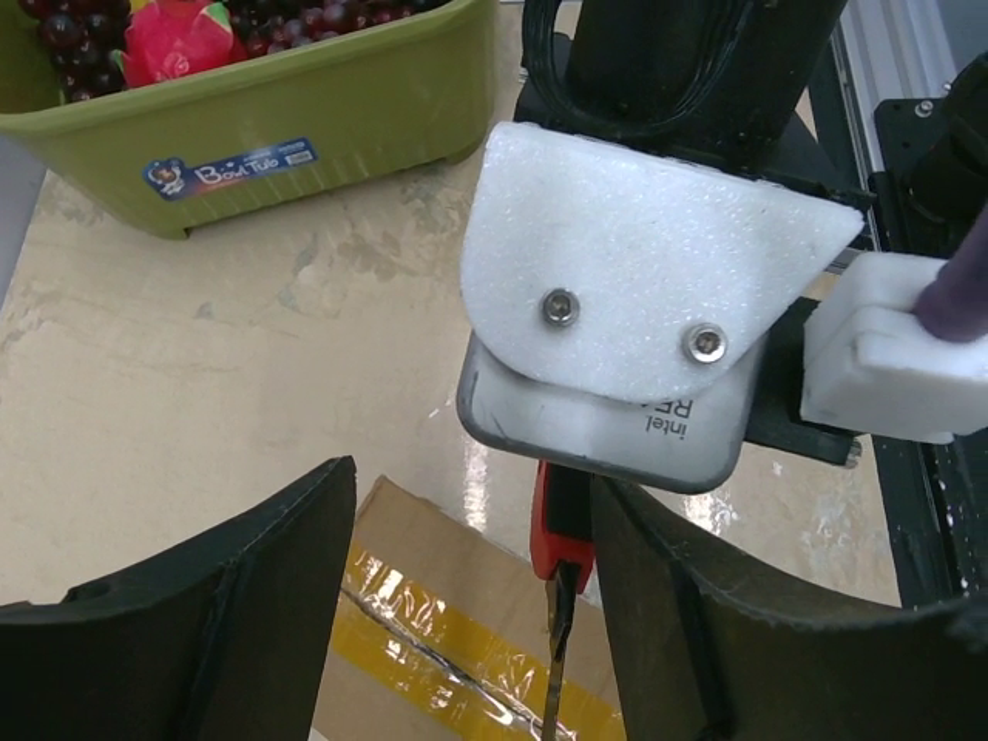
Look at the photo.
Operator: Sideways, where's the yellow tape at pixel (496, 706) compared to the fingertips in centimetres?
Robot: 0.5 cm to the right
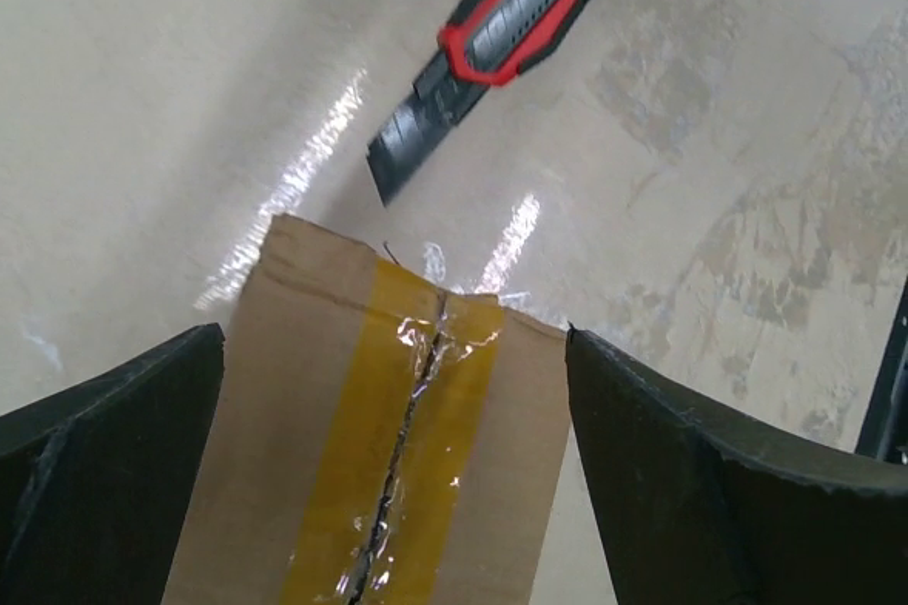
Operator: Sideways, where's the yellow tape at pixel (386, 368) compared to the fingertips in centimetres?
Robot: 0.3 cm to the left
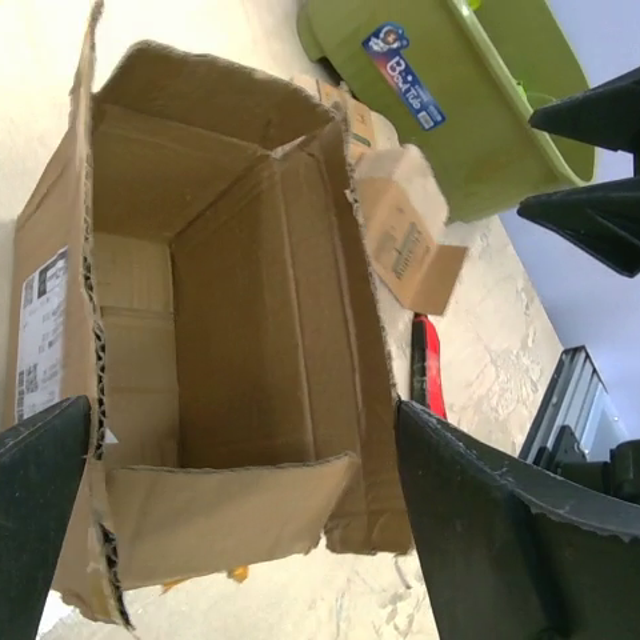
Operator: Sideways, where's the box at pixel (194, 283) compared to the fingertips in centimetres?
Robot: 4.2 cm to the left
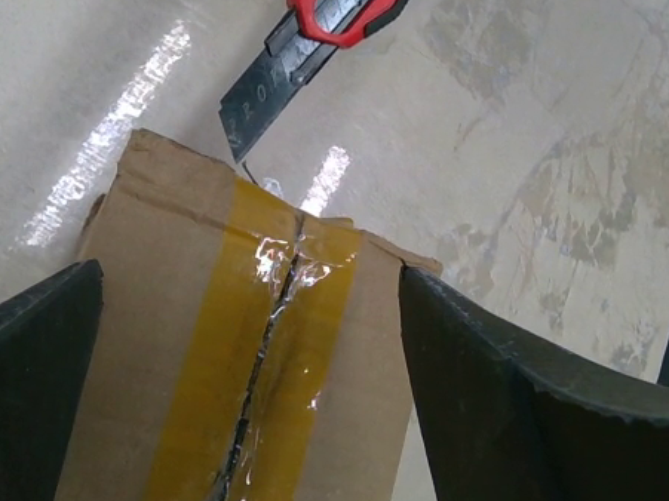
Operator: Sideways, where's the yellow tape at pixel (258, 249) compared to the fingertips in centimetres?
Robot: 0.2 cm to the right
